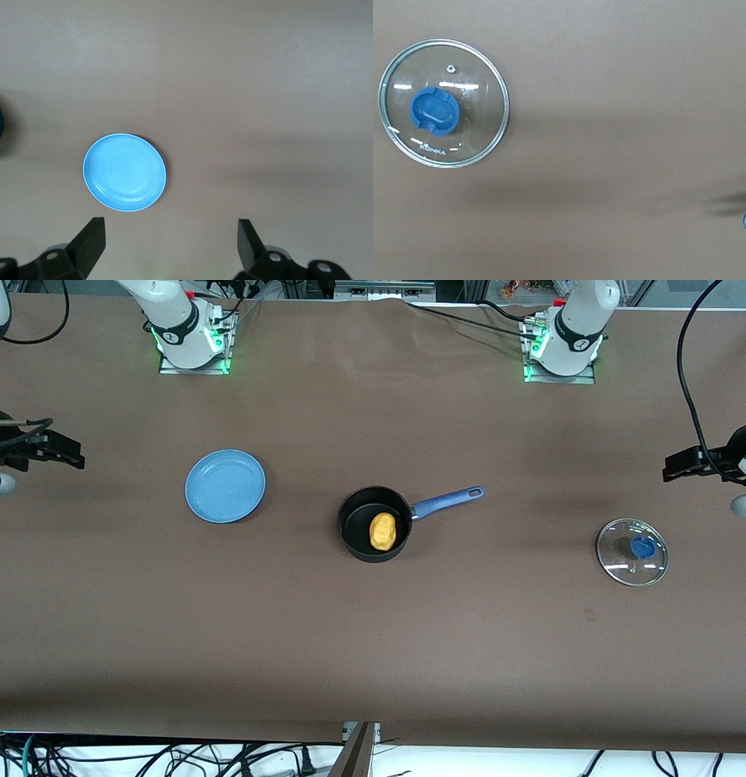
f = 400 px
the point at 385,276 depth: 0.59 meters
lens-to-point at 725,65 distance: 0.54 meters
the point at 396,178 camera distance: 0.55 meters
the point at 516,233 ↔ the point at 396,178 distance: 0.19 meters
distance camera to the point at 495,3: 0.50 meters
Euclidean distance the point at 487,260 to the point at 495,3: 0.36 meters
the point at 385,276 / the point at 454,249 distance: 0.12 meters
